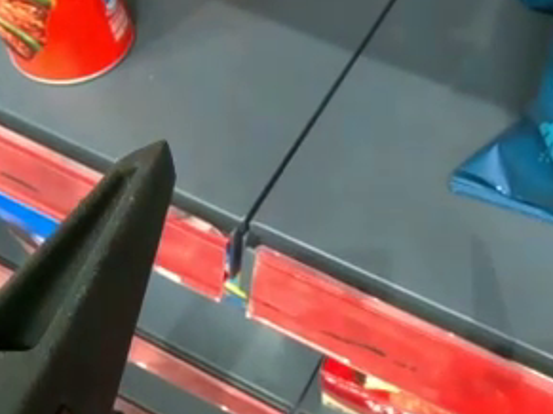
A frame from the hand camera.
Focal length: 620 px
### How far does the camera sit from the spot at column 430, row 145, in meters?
It's roughly 0.317m from the lens.

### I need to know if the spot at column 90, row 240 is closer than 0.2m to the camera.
yes

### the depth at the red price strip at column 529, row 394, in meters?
The depth is 0.261m.

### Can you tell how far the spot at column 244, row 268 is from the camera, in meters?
Depth: 0.310m.

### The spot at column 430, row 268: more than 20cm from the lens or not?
yes

